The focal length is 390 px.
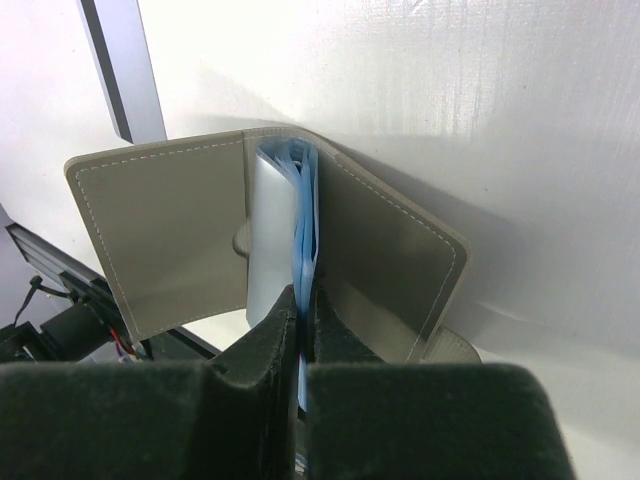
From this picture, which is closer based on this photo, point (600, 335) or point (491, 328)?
point (600, 335)

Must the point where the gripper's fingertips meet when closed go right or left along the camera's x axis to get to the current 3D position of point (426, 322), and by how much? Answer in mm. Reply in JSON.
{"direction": "right", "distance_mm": 40}

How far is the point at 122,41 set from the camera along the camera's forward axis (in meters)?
0.189

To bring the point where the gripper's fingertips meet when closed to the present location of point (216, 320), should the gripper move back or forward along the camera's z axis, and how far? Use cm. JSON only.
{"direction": "forward", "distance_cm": 14.5}

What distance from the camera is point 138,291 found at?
167mm

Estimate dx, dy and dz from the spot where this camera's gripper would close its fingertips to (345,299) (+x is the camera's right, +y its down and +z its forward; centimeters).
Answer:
(1.5, 0.3, 0.5)

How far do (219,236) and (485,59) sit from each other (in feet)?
0.385

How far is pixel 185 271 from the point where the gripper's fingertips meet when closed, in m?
0.059

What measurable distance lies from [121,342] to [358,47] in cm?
49.0

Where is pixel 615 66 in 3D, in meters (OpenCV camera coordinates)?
(0.064, -0.038, 0.084)

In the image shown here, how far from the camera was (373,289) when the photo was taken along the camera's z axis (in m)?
0.141

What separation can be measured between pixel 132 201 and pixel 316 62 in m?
0.079

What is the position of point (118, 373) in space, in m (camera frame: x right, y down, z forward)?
(-0.018, 0.011, 0.034)

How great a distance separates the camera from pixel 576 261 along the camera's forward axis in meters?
0.110

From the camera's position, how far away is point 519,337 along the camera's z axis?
135 mm

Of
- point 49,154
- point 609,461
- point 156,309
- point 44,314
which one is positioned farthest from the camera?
point 44,314

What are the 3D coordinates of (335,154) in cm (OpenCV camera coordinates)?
(0.4, -3.1, 13.7)

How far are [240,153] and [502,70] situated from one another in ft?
0.292

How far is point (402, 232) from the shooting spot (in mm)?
122

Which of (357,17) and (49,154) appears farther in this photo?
(49,154)

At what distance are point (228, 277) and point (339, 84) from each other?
10.3cm

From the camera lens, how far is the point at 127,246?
0.487ft

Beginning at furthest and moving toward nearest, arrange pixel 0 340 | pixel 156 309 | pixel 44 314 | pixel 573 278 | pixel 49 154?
pixel 44 314
pixel 0 340
pixel 49 154
pixel 156 309
pixel 573 278

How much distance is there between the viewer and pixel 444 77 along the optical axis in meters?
0.107

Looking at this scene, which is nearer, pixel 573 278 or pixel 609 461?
pixel 573 278

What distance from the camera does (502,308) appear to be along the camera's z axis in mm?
133

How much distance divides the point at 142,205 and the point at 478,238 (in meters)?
0.116
